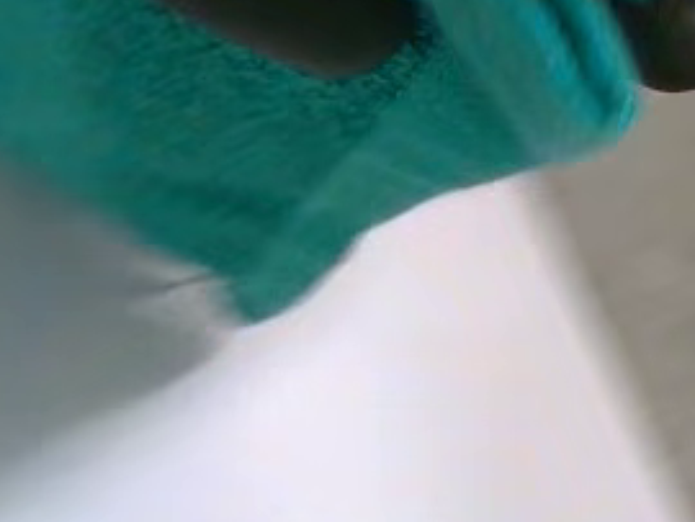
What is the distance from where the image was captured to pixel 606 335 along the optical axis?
766 mm

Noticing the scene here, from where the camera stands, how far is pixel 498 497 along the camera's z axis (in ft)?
1.96

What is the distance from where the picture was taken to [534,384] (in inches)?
26.74

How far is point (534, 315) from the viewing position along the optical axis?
0.71 metres

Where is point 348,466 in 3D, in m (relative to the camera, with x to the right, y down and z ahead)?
(0.003, 0.100, 0.527)

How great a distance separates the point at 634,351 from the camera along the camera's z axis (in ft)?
2.49

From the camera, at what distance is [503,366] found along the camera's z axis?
661mm

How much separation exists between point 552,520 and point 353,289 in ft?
0.63

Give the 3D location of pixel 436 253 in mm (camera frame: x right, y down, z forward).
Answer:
(57, -5, 653)

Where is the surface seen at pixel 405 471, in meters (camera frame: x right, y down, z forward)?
(0.032, 0.108, 0.551)

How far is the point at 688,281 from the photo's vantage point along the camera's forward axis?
719mm

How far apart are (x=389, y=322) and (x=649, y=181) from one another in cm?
24.0

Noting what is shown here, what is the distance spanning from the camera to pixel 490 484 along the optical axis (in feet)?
1.96

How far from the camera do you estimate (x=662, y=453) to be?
2.527ft
